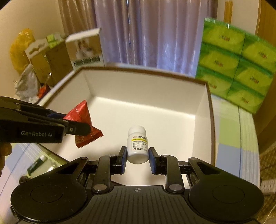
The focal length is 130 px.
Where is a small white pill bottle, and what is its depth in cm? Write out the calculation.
Location: (138, 144)
Edges: (126, 145), (148, 144)
Apparent span = sqrt((148 - 126)^2 + (145 - 144)^2) = 22 px
Physical span: about 2.2 cm
Depth = focal length * physical span / apparent span = 130 * 2.2 / 22 = 13.0 cm
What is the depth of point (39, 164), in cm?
25.9
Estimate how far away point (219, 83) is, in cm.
35.3
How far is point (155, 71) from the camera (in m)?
0.281
